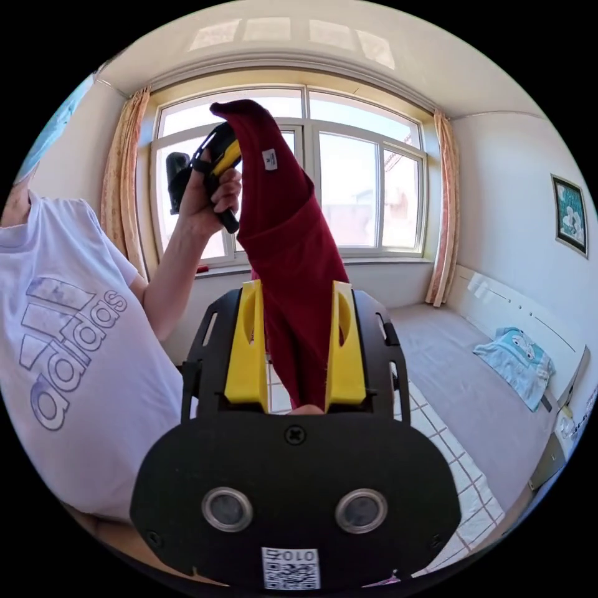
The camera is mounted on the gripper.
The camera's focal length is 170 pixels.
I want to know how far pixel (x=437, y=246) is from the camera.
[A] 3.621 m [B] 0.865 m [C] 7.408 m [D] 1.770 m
[D] 1.770 m

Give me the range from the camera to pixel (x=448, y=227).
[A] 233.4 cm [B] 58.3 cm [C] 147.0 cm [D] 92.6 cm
[C] 147.0 cm

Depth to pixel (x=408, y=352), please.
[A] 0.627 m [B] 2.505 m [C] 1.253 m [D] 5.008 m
[C] 1.253 m

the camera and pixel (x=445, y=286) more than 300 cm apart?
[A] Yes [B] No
[B] No

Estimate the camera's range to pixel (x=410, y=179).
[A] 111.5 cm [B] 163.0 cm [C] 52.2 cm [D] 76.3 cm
[B] 163.0 cm

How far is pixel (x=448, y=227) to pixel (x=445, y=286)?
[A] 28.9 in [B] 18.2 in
[A] 28.9 in

